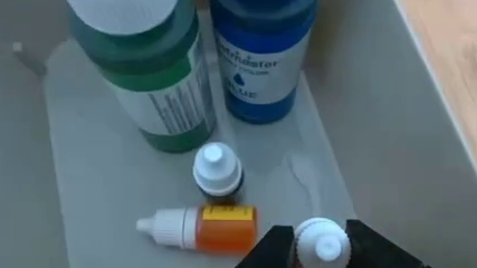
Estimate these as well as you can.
**Question:** A bar sliding in from the left side of the image would reach which one last, the orange bottle seen at x=210, y=228 or the small white-capped bottle seen at x=322, y=238?
**Answer:** The small white-capped bottle

**Question:** Tap the orange bottle seen at x=210, y=228 on its side farthest from the small white-capped bottle seen at x=322, y=238. Does it scoot left or right as the camera sees it?
**Answer:** Right

**Question:** If this photo were rotated 180 degrees, would the green bottle seen at x=133, y=18 end up right of centre?
**Answer:** Yes

**Question:** Suppose we store range-from-camera for the small white-capped bottle seen at x=322, y=238 and the orange bottle seen at x=210, y=228. Which gets the minimum of the two ranges, the orange bottle seen at x=210, y=228 or the small white-capped bottle seen at x=322, y=238?
**Answer:** The small white-capped bottle

**Question:** If each object's y is its pixel distance from the top edge of the image, which is nearer zero, the green bottle seen at x=133, y=18 or the small white-capped bottle seen at x=322, y=238?
**Answer:** The green bottle

